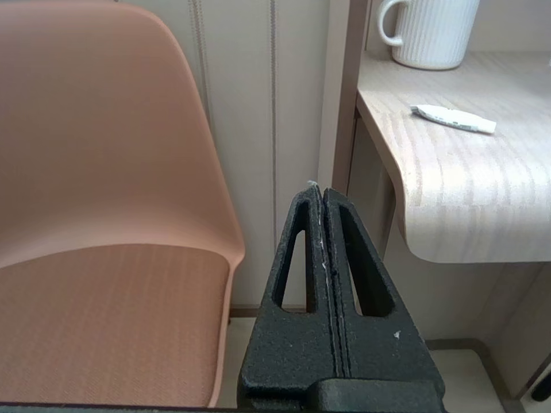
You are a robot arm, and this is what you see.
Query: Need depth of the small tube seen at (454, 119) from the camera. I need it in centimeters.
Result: 32.6cm
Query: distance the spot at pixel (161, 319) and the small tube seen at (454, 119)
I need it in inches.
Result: 16.7in
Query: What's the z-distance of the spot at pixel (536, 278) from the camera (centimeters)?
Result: 68.5cm
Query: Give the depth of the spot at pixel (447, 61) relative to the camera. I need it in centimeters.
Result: 44.8cm
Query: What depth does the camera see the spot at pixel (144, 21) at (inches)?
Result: 21.1in
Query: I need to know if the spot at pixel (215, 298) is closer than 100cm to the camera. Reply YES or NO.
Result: YES
